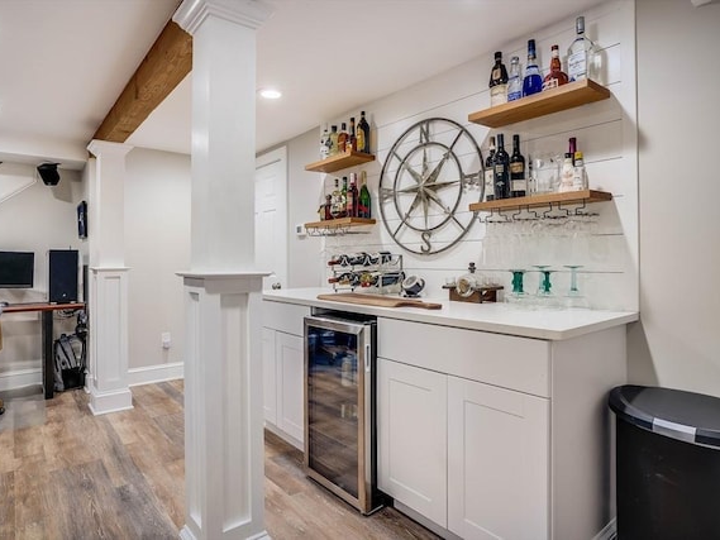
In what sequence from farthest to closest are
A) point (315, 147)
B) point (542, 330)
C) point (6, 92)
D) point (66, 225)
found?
point (66, 225) > point (315, 147) > point (6, 92) > point (542, 330)

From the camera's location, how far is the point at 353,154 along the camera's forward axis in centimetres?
283

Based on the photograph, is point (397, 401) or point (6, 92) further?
point (6, 92)

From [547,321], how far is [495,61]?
139 cm

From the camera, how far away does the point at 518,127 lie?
218cm

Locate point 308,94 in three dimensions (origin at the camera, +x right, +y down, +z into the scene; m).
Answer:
(-0.33, -1.12, 2.79)

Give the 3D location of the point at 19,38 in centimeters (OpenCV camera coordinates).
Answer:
(-159, -108, 200)

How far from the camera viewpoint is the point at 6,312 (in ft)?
11.3

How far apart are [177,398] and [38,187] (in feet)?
8.05

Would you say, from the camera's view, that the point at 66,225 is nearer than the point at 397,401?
No

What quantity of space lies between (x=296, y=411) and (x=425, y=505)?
947 mm

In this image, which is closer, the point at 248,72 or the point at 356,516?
the point at 248,72

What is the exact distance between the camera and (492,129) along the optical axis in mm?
2262

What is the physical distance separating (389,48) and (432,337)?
1458 millimetres

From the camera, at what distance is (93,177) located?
365 centimetres

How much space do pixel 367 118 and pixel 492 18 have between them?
46.1 inches

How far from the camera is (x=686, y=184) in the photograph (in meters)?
1.69

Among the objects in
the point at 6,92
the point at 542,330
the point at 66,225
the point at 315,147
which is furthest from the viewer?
the point at 66,225

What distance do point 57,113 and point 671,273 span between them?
12.2ft

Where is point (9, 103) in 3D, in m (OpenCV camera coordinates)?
(-2.29, -1.09, 2.79)

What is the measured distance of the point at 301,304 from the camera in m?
2.40

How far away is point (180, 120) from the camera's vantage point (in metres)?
3.28

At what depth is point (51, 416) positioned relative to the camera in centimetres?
324
